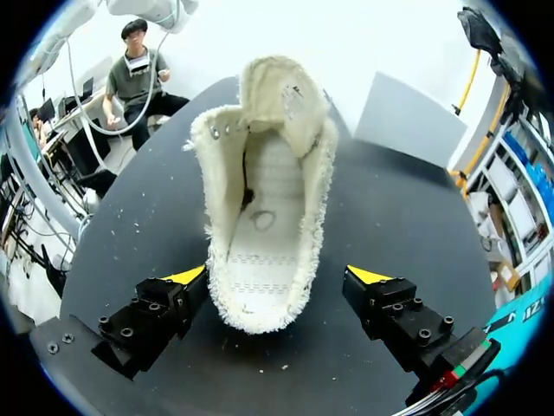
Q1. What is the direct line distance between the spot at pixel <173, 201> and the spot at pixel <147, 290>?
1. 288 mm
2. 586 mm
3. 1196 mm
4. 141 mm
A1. 4. 141 mm

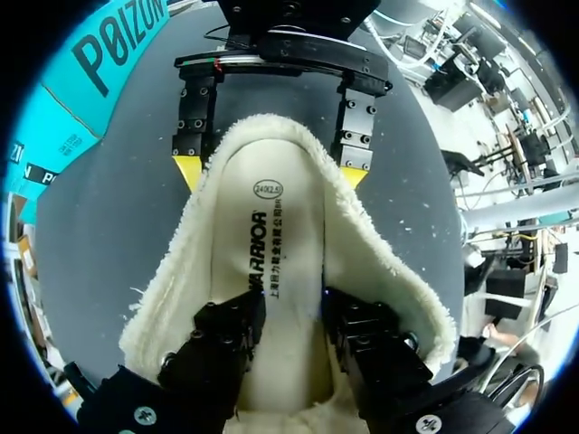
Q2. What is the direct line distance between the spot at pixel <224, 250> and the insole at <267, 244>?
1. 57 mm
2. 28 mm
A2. 2. 28 mm

